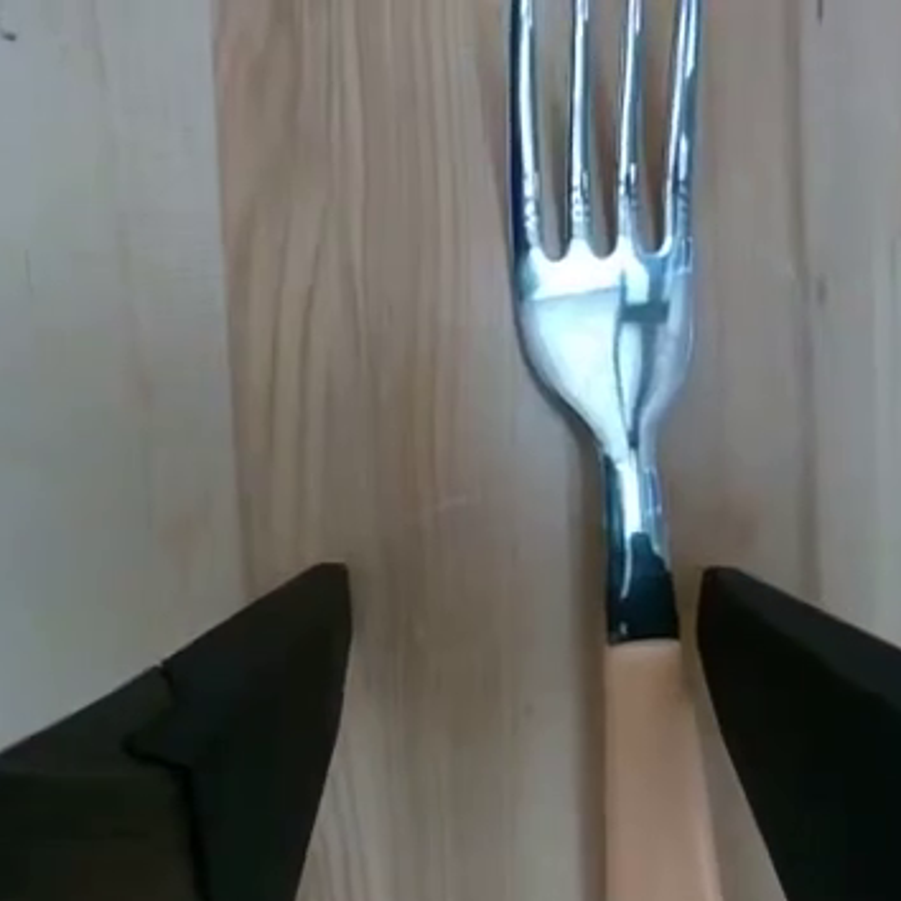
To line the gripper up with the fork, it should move 0.9cm to the right and 3.8cm up.
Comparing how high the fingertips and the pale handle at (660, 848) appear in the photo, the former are higher.
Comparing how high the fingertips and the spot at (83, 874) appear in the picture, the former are higher.
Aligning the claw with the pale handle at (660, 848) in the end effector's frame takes 1.7cm to the right and 2.8cm down.
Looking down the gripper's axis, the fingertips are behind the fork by 0.7cm.
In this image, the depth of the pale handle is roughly 10.5cm.
